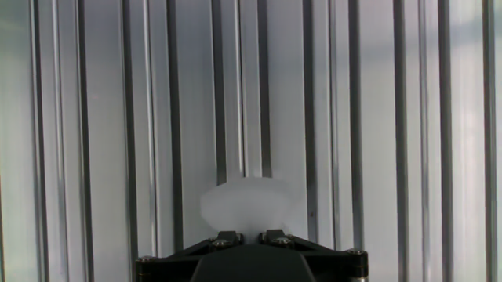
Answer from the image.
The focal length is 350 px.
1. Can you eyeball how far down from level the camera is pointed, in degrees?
89
